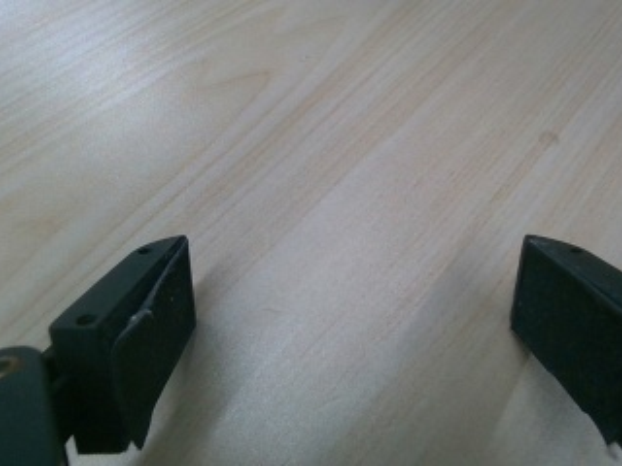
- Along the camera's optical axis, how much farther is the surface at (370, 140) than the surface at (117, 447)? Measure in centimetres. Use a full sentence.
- The front-to-back separation from the surface at (117, 447) back to the surface at (370, 140) is 6.9 cm.
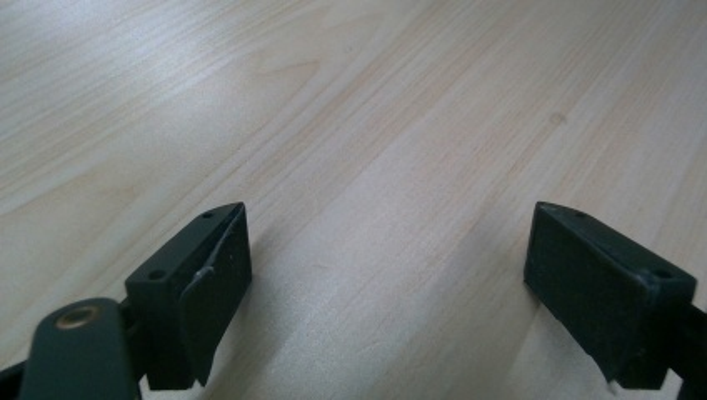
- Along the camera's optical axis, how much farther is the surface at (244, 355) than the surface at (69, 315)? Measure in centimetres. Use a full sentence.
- The front-to-back separation from the surface at (69, 315) back to the surface at (244, 355) is 4.1 cm.
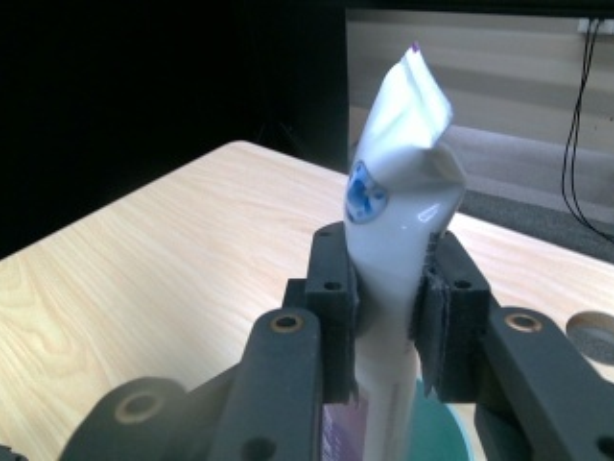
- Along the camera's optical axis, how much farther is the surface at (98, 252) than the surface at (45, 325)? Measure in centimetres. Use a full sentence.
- The front-to-back separation from the surface at (45, 325) back to the surface at (98, 252) is 8.2 cm.
